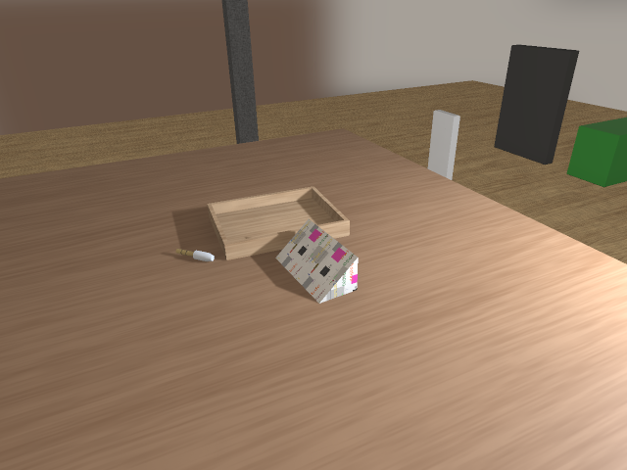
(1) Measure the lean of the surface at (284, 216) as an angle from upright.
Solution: 90 degrees
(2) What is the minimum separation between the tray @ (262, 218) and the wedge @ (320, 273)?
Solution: 1.1 centimetres
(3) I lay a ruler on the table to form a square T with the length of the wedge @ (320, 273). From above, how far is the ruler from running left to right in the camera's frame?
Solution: 29 degrees
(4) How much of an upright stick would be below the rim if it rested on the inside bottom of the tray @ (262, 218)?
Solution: 1.8 centimetres
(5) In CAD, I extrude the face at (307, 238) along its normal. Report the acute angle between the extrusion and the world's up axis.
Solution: 41 degrees
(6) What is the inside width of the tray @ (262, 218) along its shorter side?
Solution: 13.0 centimetres
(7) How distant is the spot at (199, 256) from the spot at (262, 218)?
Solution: 13.2 centimetres
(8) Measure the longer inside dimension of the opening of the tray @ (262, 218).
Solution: 16.5 centimetres
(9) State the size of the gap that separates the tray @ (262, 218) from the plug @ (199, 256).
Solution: 1.4 centimetres
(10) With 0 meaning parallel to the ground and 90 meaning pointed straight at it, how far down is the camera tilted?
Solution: 28 degrees
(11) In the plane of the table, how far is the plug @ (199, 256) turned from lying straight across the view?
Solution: 22 degrees
